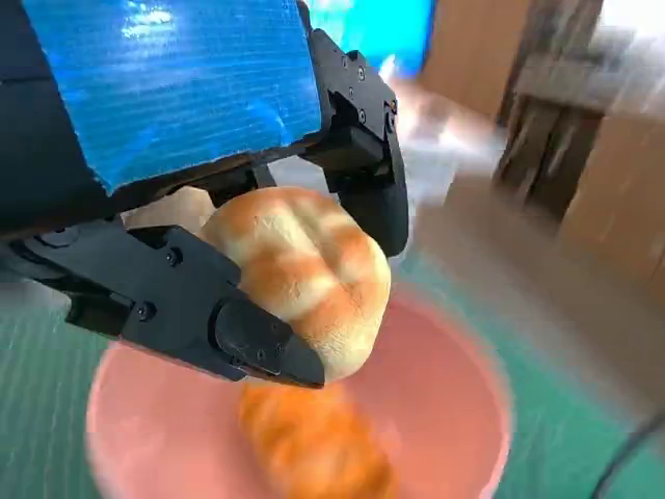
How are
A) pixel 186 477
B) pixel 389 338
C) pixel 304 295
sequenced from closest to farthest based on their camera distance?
pixel 304 295, pixel 186 477, pixel 389 338

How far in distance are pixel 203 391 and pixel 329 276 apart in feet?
0.472

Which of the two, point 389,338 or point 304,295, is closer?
point 304,295

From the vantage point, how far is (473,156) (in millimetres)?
861

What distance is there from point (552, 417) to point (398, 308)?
0.565 feet

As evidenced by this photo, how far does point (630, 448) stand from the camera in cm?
29.9

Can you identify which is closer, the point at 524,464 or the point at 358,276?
the point at 358,276

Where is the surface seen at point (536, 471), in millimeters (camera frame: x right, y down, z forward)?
(139, 149, 273)

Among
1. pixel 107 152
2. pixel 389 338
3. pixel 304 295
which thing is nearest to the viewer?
pixel 107 152

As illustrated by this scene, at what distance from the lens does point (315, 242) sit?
13.1 cm

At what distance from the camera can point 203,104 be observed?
0.199 ft

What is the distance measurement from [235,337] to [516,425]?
293 millimetres

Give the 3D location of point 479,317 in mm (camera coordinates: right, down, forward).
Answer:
(159, 70, 435)

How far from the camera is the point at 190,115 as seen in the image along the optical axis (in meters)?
0.060

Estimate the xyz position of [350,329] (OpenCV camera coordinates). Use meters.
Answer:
(0.006, 0.023, 0.125)

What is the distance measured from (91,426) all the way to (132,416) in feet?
0.084

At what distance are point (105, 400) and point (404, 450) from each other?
0.156m

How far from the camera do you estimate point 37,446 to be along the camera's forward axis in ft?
0.820

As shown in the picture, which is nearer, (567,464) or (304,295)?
(304,295)

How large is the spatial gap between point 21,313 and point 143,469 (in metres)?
0.274

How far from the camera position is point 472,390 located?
0.214 meters

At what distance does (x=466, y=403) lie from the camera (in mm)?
214

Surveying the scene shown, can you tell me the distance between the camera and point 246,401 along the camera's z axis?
229 millimetres
